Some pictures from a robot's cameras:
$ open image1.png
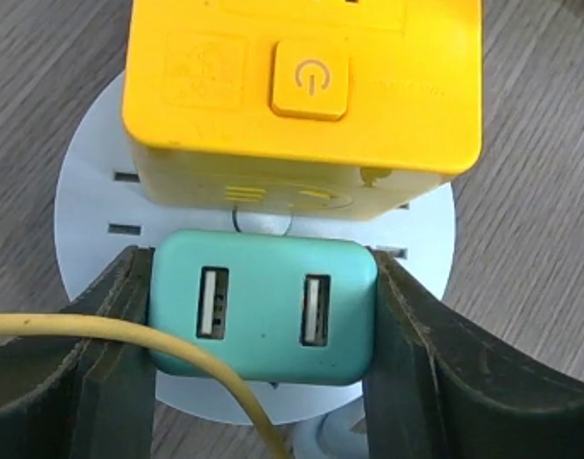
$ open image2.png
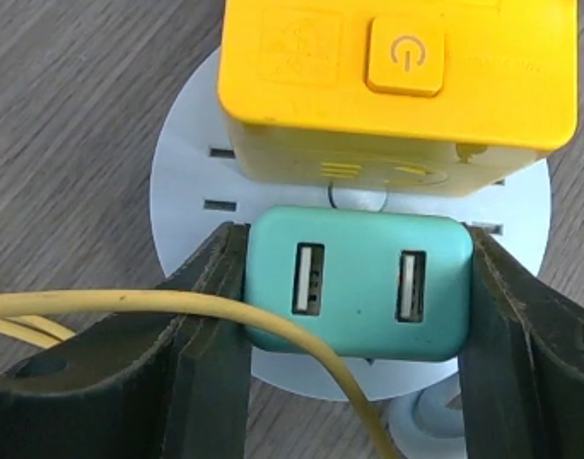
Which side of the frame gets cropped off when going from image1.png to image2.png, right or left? right
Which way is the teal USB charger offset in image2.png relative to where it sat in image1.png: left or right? right
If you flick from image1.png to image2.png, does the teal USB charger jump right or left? right
